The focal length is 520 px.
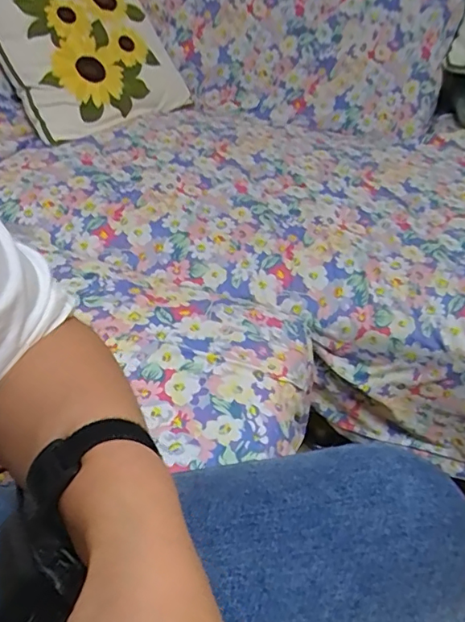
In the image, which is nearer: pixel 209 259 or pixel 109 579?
pixel 109 579

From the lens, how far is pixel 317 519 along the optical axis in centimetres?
33.6

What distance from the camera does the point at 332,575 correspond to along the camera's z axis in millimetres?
321

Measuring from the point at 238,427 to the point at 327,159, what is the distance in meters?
0.707

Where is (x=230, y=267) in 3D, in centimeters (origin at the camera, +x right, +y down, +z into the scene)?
(-0.3, -6.7, 81.2)

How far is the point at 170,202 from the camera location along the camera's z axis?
0.921m

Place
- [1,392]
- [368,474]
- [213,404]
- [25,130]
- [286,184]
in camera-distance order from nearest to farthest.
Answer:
[1,392]
[368,474]
[213,404]
[286,184]
[25,130]

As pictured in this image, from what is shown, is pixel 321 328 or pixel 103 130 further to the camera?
pixel 103 130

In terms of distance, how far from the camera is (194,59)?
4.632ft

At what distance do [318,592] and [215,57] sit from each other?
1.391 metres

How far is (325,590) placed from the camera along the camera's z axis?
31.9 centimetres

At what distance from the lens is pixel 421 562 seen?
1.076ft

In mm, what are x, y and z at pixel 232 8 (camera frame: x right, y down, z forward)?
(0, -799, 1443)

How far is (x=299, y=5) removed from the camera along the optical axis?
1531 mm

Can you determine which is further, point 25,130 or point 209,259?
point 25,130

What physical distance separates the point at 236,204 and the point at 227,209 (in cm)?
2.1

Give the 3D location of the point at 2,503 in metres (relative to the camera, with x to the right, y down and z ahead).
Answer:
(-0.176, 0.148, 0.393)

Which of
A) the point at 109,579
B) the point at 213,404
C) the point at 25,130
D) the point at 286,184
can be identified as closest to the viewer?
the point at 109,579

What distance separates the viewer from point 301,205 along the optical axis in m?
0.916

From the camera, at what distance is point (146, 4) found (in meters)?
1.428

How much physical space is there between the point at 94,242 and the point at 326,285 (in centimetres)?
38.0

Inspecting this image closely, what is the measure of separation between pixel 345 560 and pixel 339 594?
21 mm

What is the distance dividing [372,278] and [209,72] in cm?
89.4
